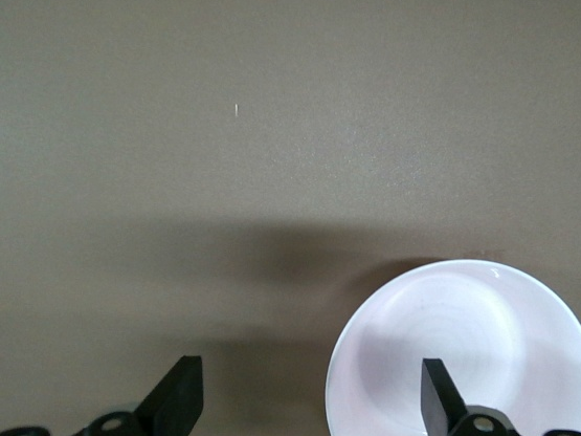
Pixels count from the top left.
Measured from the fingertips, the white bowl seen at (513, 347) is 4.5in away.
